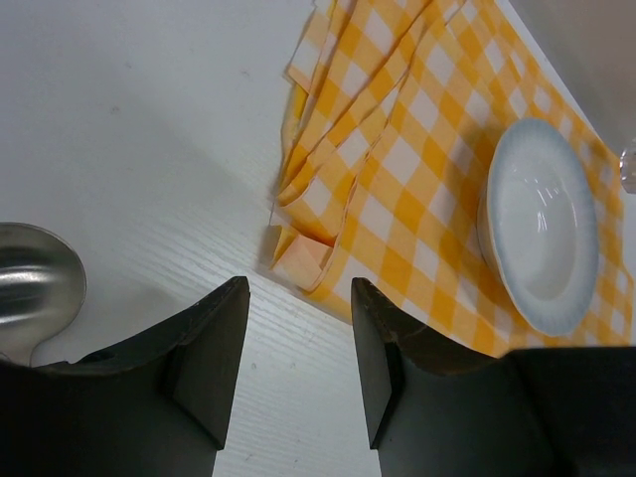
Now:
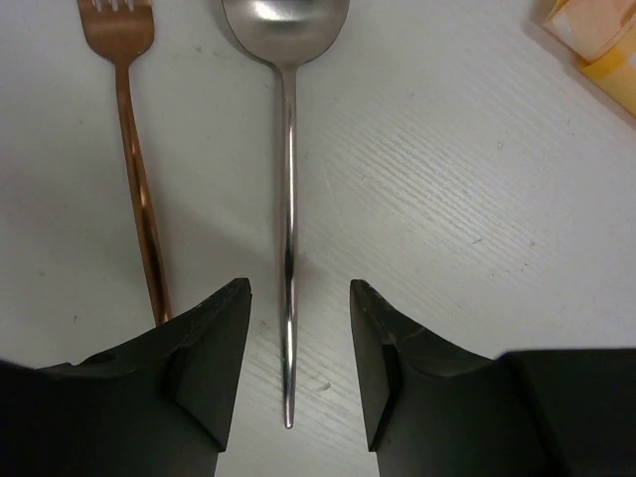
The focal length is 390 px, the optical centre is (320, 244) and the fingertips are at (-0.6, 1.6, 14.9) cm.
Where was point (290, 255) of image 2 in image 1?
out of view
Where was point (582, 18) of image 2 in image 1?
[294, 265]
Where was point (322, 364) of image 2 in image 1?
out of view
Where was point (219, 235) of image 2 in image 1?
out of view
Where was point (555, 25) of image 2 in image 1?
[276, 272]
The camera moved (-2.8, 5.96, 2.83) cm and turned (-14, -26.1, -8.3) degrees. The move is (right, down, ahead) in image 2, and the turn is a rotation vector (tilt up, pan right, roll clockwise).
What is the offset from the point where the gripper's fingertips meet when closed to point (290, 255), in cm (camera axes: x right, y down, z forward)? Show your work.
Same point in image 1: out of view, so can't triangulate
Estimated depth ≈ 17.0 cm
Right of the camera = (x - centre x) × depth / focal length = (290 - 320) × 17.0 / 390 = -1.3 cm
Down from the camera = (y - centre y) × depth / focal length = (255 - 244) × 17.0 / 390 = 0.5 cm
From the fingertips = (right, down, depth) - fingertips = (-1.3, 0.5, 17.0) - (-0.6, 1.6, 14.9) = (-0.7, -1.1, 2.1) cm
Would closing now pinch that exact spot? no
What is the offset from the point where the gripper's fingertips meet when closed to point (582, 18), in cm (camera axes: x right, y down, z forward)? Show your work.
Same point in image 1: (294, 265)
Lens distortion: small
With the camera's turn undone = (294, 265) rotated by (14, 26.1, 8.3) degrees = (486, 175)
Shift in y = 175 - 18 = 157 px
Pixels from centre = 175 - 244 = -69 px
Depth = (focal length × move down - pixels from centre × move ahead) / shift = (390 × 5.96 - (-69) × 2.83) / 157 = (2324.4 - (-195.27)) / 157 = 2519.67 / 157 = 16.0 cm
Right of the camera ≈ 10.9 cm
Down from the camera ≈ -9.3 cm
From the fingertips = (right, down, depth) - fingertips = (10.9, -9.3, 16.0) - (-0.6, 1.6, 14.9) = (11.5, -10.9, 1.1) cm
Would closing now pinch that exact spot? no
